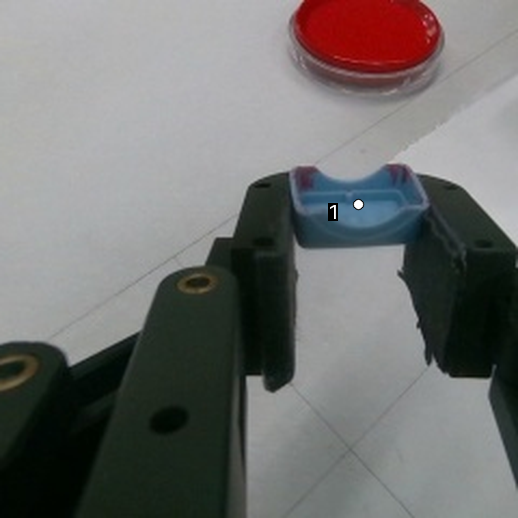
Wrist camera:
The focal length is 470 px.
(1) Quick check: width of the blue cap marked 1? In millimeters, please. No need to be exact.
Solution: 12
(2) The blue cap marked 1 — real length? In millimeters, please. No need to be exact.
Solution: 24
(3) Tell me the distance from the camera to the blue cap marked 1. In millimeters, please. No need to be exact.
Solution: 85
